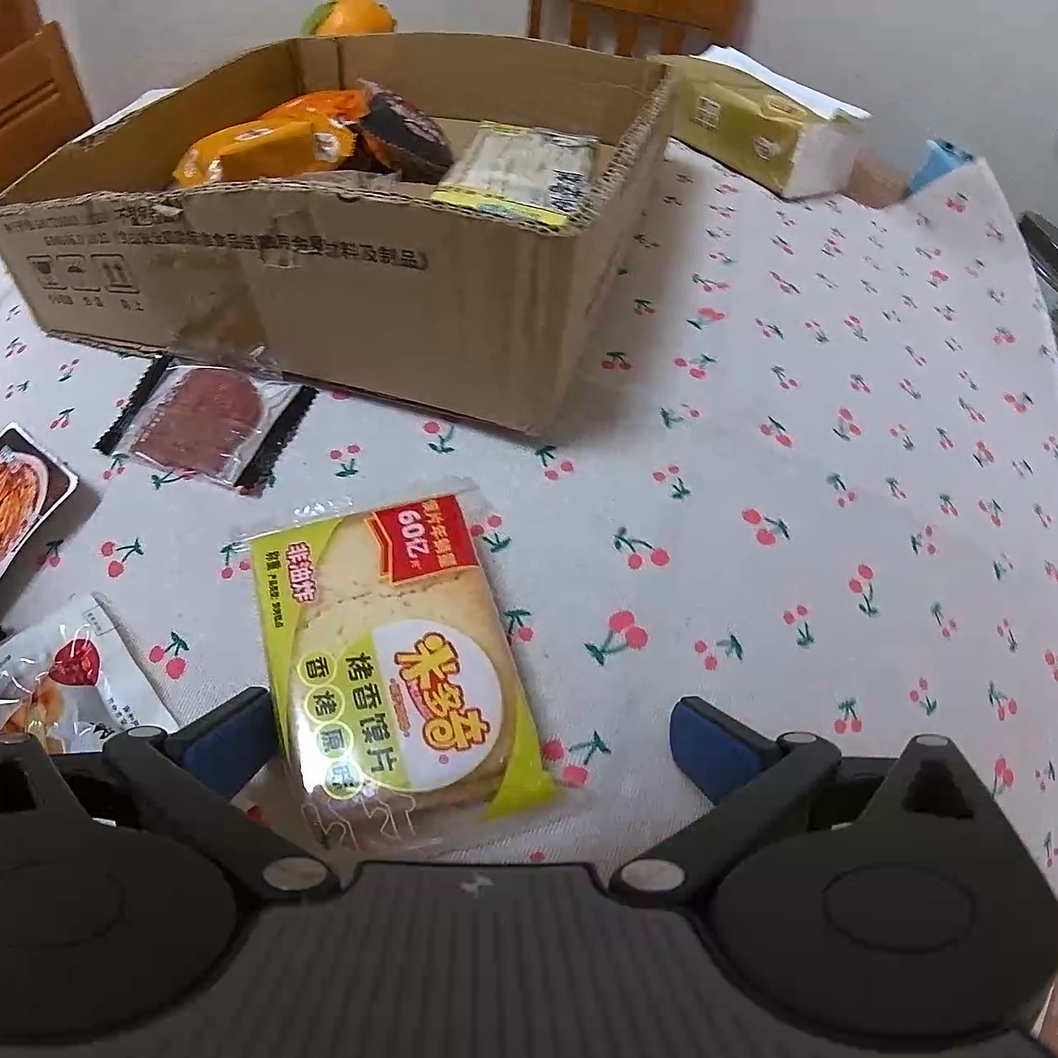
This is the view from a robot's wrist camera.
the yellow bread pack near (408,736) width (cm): 5.7
